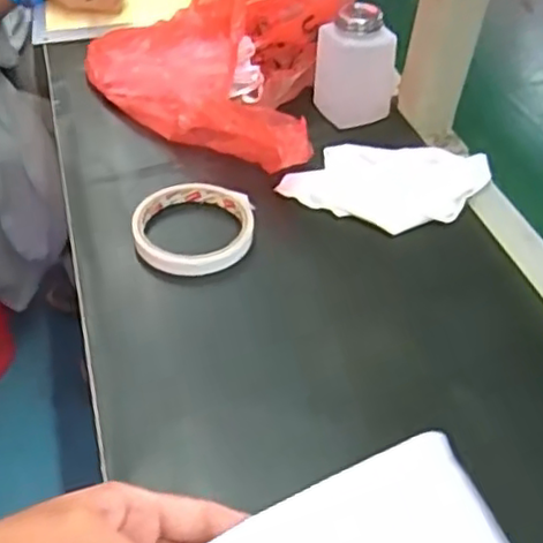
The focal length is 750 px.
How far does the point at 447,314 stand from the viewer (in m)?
0.514

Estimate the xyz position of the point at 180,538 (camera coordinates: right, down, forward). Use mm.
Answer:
(-39, 114, 322)

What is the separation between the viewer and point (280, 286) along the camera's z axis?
545 mm

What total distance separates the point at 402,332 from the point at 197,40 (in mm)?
382

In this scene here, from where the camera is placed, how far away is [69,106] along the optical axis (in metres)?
0.686

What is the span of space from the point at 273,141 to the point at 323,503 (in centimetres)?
29.9

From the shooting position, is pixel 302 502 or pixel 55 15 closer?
pixel 302 502

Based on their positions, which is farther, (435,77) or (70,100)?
(70,100)

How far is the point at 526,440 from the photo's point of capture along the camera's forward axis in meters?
0.458

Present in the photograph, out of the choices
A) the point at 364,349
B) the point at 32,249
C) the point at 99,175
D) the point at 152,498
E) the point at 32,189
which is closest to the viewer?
the point at 152,498

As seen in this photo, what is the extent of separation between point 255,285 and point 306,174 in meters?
0.116

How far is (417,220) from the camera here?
0.567 m

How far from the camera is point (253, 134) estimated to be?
0.582 m

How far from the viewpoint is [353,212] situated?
0.576 meters

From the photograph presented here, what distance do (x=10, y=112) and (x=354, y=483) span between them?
829 millimetres

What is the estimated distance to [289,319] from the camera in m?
0.542

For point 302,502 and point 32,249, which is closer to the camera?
point 302,502

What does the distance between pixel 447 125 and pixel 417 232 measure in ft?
0.444

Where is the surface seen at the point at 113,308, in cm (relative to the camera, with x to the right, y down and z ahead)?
(-12.2, 2.9, 57.2)

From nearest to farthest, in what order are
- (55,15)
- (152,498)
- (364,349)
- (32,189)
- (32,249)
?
(152,498), (364,349), (55,15), (32,189), (32,249)

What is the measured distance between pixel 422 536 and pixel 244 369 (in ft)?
0.693

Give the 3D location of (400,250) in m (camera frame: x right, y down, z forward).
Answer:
(0.094, -0.016, 0.555)

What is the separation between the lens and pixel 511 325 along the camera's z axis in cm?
49.1
